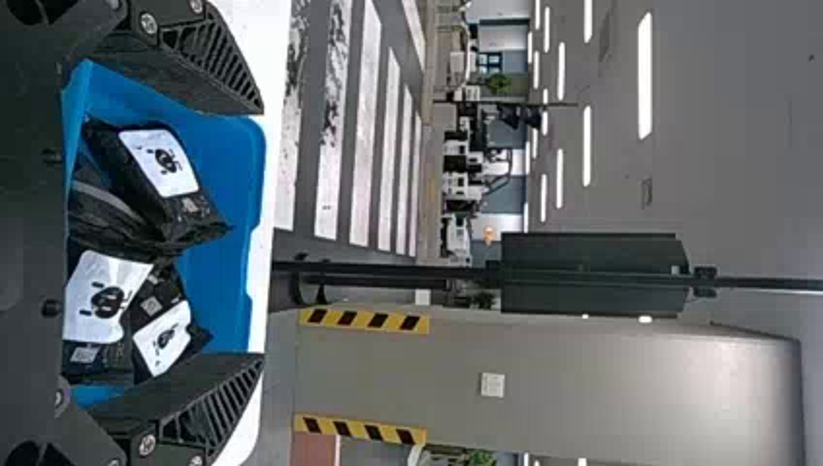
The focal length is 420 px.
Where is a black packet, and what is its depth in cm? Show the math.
Location: (140, 158)
Opposite edges: (125, 128), (192, 246)
Size in the image = √((192 - 125)² + (246 - 128)²) = 136 px
Physical size ≈ 11.9 cm
Depth = focal length · physical size / size in the image = 420 · 11.9 / 136 = 36.8 cm
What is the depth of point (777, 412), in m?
2.10
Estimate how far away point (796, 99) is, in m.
2.23
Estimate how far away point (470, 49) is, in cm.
750.3
